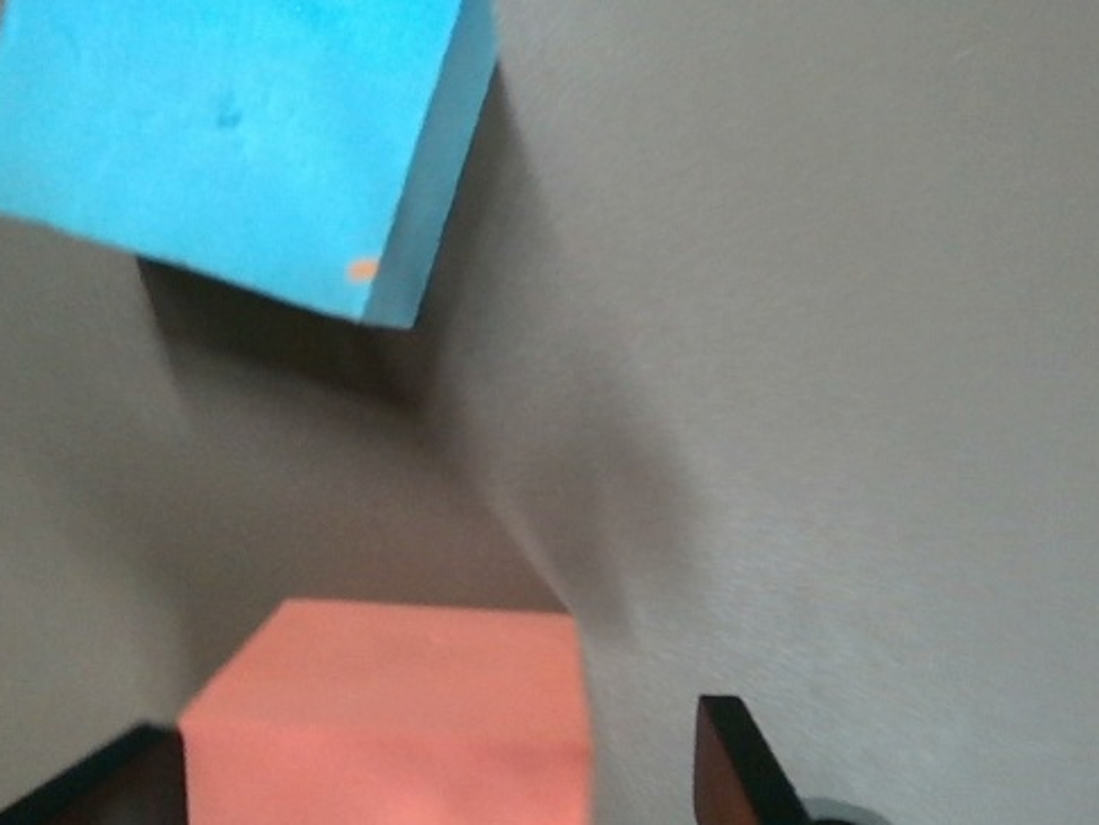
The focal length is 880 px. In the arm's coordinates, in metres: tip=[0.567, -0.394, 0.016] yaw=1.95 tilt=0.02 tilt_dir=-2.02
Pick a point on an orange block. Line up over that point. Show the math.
Orange block: at (381, 769)
Going straight down, the gripper lands at: (440, 738)
Offset right in the image ≈ -0.005 m
Offset up in the image ≈ 0.012 m (measured parallel to the ground, though from here the point appears below the landing spot)
Image right, in the arm's axes = (cos(yaw), sin(yaw)) = (cos(1.95), sin(1.95)) = (-0.370, 0.929)
Image up, in the arm's axes = (-sin(yaw), cos(yaw)) = (-0.929, -0.370)
Move = offset right × image right + offset up × image up = -0.005 × (-0.370, 0.929) + 0.012 × (-0.929, -0.370) = (-0.009, -0.009) m
Goal = tip + move = (0.567, -0.394) + (-0.009, -0.009) = (0.558, -0.403) m
Length of the move = √((-0.009)² + (-0.009)²) = 0.013 m
Lined up before the move (within 0.02 m)? 0.013 < 0.02, so yes
